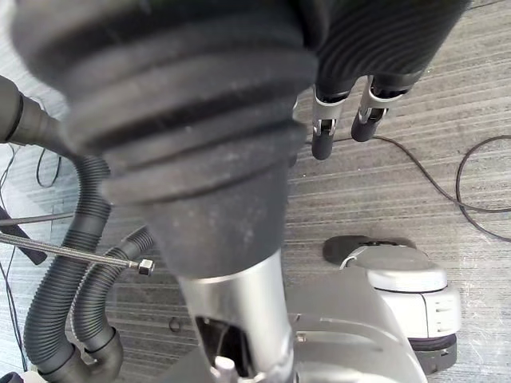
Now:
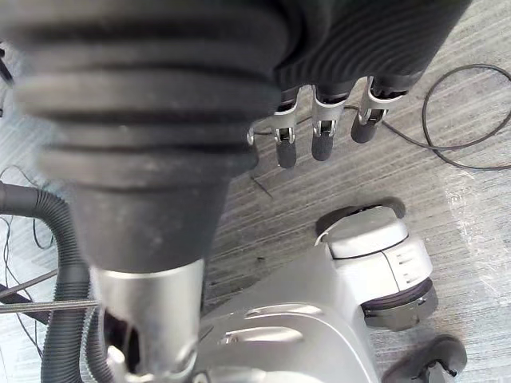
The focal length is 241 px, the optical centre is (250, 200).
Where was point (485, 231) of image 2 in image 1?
[487, 298]
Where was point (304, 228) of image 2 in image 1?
[311, 243]
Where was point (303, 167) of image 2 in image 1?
[327, 185]
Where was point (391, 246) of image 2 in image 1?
[431, 292]
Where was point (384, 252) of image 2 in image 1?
[423, 295]
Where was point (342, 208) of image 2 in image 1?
[355, 236]
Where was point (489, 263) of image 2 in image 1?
[482, 330]
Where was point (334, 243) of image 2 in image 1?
[372, 271]
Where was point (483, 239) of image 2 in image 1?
[482, 305]
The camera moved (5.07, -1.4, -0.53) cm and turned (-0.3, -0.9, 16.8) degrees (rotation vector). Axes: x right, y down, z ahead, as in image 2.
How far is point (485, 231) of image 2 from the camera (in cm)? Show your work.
In image 1: (487, 298)
Lens distortion: small
With the camera's turn undone = (487, 298) rotated by (0.3, 0.9, -16.8) degrees = (513, 224)
Disparity in x = 513 - 485 = 28 px
Pixels from centre = 513 - 250 = 263 px
Depth = (focal length * move right - pixels from centre * move ahead) / disparity = (241 * 5.07 - 263 * (-0.53)) / 28 = (1221.87 - (-139.39)) / 28 = 1361.26 / 28 = 48.6 cm
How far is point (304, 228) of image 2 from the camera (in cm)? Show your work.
In image 1: (311, 243)
Lens distortion: small
With the camera's turn undone = (311, 243) rotated by (0.3, 0.9, -16.8) degrees = (325, 222)
Disparity in x = 325 - 304 = 21 px
Pixels from centre = 325 - 250 = 75 px
Depth = (focal length * move right - pixels from centre * move ahead) / disparity = (241 * 5.07 - 75 * (-0.53)) / 21 = (1221.87 - (-39.75)) / 21 = 1261.62 / 21 = 60.1 cm
